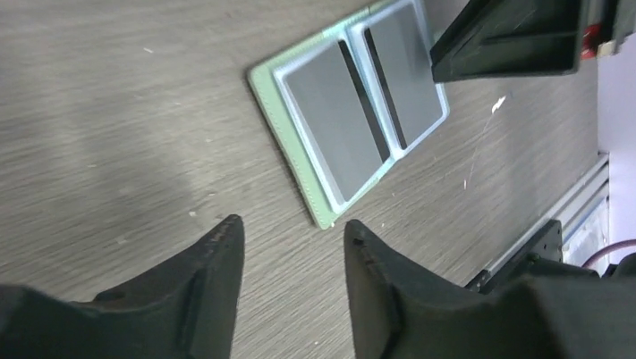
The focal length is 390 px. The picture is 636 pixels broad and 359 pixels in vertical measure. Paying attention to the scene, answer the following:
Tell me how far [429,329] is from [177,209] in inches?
5.98

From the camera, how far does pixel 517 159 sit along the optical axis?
16.25 inches

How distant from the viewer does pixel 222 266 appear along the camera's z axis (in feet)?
0.354

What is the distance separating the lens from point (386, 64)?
254 mm

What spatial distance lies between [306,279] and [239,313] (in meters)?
0.048

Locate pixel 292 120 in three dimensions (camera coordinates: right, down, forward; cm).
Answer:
(-1.4, -3.2, 21.0)

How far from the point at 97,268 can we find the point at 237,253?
7.2 cm

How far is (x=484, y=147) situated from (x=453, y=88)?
0.076m

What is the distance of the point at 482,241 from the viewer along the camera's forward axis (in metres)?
0.381

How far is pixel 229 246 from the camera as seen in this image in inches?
4.65

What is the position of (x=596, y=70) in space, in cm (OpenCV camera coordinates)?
(37.9, -14.9, 54.2)

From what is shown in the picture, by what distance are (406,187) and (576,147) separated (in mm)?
359

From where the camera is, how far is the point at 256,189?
210 millimetres

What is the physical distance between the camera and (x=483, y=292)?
383mm

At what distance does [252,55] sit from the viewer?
200 mm

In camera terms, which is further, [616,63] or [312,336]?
[616,63]

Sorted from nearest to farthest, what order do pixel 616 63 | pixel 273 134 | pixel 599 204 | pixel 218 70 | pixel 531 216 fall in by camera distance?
pixel 218 70, pixel 273 134, pixel 531 216, pixel 616 63, pixel 599 204

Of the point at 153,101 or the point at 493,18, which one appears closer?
the point at 153,101

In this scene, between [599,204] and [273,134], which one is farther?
[599,204]

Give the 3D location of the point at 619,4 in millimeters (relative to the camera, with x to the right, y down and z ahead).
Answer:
(153, -89, 203)

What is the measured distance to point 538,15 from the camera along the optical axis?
0.225 meters

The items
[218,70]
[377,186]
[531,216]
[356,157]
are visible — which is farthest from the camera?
[531,216]

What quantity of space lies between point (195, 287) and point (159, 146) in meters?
0.109
